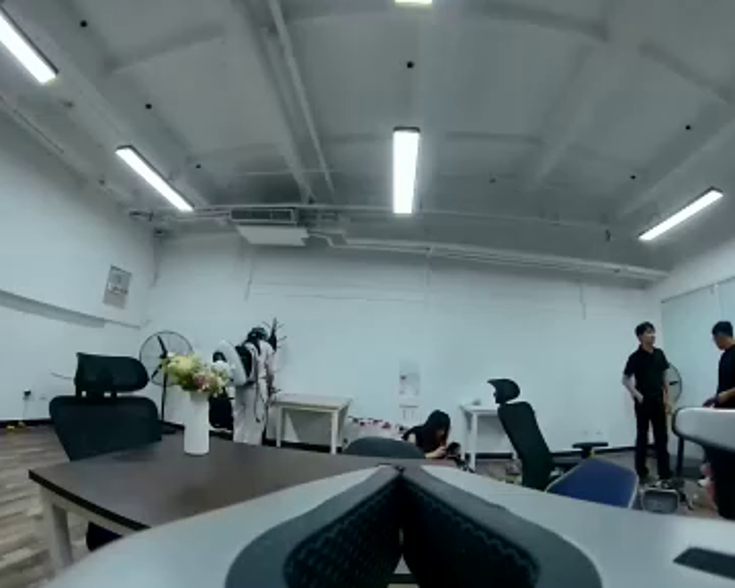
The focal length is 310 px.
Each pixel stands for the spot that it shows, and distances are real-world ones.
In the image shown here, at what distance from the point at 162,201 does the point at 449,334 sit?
13.946 ft

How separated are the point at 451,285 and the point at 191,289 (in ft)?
12.292

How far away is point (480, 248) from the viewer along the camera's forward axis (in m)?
3.581

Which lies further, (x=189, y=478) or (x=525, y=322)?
(x=525, y=322)

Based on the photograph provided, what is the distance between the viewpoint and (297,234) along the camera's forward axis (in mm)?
3910

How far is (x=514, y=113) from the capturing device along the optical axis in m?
2.641

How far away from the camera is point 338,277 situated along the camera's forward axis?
4193mm

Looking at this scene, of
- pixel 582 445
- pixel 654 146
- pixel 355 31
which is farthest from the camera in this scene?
pixel 654 146

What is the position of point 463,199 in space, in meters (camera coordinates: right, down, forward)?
(1.322, -1.330, 4.110)

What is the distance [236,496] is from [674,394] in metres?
5.110

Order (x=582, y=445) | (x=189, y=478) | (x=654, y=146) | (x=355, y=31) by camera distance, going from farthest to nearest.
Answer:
1. (x=654, y=146)
2. (x=355, y=31)
3. (x=582, y=445)
4. (x=189, y=478)

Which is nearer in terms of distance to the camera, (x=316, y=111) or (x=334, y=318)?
(x=316, y=111)

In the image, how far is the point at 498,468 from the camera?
2.968 meters

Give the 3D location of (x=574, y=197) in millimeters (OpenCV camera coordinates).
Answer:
(2828, -1385, 3684)

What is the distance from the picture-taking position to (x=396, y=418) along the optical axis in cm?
358.0

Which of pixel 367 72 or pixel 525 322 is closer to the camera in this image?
pixel 367 72

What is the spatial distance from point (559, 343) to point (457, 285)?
164.4 cm

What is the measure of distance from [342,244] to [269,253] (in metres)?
1.183

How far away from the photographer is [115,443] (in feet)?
3.087

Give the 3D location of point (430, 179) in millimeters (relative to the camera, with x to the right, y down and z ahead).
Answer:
(780, -1453, 3735)

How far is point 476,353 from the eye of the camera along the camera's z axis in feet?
12.340

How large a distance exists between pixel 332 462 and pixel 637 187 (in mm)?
4750

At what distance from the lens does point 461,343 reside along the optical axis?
12.519 feet
